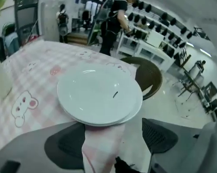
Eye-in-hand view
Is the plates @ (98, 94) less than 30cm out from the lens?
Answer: Yes
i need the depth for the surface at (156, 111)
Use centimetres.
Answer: ~98.5cm
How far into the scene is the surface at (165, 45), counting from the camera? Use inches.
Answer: ~56.2in
